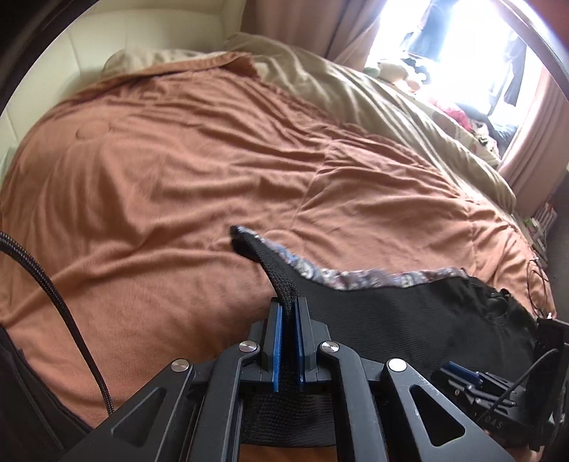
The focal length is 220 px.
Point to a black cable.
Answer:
[53, 291]

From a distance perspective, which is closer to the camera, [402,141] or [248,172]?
[248,172]

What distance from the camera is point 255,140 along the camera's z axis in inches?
13.95

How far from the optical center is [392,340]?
20.1 centimetres

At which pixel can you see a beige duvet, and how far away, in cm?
(373, 95), 55.1 cm

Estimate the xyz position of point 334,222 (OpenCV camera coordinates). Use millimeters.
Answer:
(72, -35, 314)

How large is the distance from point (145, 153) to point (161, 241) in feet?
0.403

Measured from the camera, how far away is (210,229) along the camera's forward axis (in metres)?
0.250

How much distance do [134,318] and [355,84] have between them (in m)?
0.812

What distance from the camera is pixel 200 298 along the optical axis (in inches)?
7.81

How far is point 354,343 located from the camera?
0.643 feet

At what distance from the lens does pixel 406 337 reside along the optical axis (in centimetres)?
20.6

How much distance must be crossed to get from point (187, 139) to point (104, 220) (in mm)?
181

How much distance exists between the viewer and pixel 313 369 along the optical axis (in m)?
0.069

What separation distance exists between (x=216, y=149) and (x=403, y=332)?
14.32 inches

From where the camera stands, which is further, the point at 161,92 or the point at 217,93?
the point at 217,93

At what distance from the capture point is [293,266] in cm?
24.3

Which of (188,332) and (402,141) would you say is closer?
(188,332)

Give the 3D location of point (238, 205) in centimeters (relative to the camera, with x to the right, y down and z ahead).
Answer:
(-6.2, -5.4, 27.8)

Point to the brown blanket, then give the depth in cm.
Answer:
(177, 177), 24.1 cm
